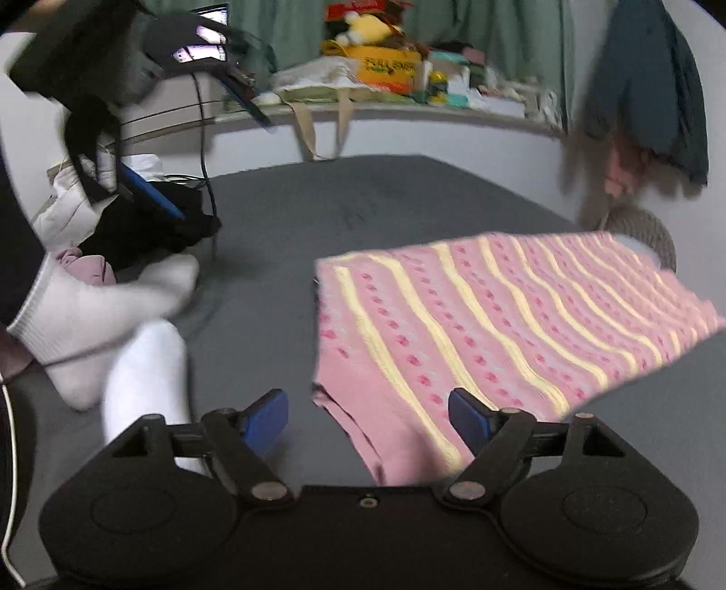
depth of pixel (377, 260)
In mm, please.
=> 295 millimetres
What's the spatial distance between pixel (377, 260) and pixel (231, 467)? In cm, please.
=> 25 centimetres
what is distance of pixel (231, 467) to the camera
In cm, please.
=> 6 centimetres
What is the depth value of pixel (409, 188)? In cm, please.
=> 62 centimetres
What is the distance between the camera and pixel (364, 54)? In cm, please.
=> 92 centimetres
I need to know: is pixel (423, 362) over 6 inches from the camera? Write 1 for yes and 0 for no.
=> 1
